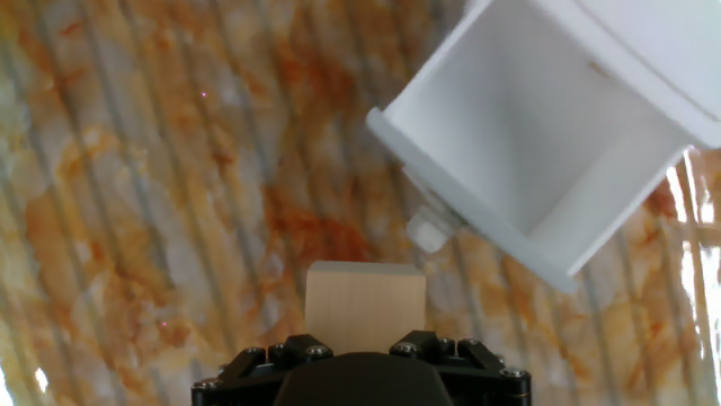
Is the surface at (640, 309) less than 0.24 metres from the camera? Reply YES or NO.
NO
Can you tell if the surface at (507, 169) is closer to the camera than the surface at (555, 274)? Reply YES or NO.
NO
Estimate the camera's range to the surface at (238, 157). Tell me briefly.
Looks like 0.490 metres.
